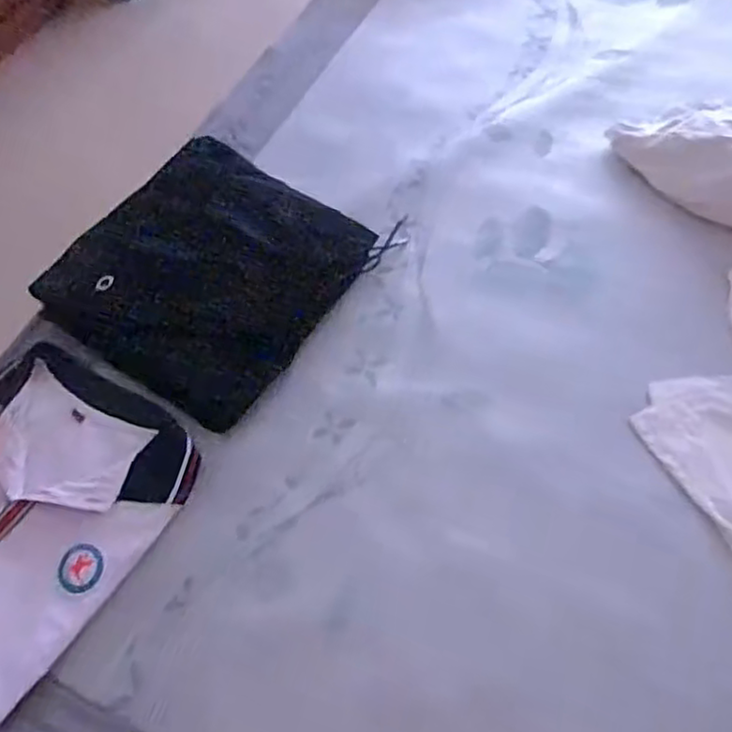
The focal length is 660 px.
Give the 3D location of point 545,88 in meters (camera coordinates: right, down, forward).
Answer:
(0.285, -0.443, 1.018)

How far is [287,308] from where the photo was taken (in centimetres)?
78.1

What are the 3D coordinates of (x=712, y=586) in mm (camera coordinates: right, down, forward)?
(330, 206, 685)

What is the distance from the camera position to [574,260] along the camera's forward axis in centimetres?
86.3

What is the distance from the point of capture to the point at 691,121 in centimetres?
86.1

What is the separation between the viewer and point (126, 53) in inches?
82.92

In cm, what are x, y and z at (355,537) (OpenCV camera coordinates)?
(-1.3, 17.5, 72.2)

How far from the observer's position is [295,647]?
2.215ft

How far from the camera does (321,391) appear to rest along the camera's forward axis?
760 mm

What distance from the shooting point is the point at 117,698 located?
0.613 m

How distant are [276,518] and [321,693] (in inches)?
6.47

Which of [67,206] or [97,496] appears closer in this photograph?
[97,496]

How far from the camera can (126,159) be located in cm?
232.4

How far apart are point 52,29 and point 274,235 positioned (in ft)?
5.215

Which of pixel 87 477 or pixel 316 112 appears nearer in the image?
pixel 87 477

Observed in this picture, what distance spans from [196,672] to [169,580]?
8.3 cm

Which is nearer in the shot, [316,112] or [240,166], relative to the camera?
[240,166]

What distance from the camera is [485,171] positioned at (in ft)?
2.983

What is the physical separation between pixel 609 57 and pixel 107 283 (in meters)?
0.850

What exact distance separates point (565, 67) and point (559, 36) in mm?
80

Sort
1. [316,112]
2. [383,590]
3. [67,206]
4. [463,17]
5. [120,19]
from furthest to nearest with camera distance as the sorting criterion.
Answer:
[67,206] > [120,19] > [463,17] > [316,112] > [383,590]

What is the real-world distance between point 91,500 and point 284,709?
26.5 centimetres

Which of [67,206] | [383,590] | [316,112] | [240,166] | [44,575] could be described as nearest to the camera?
[44,575]
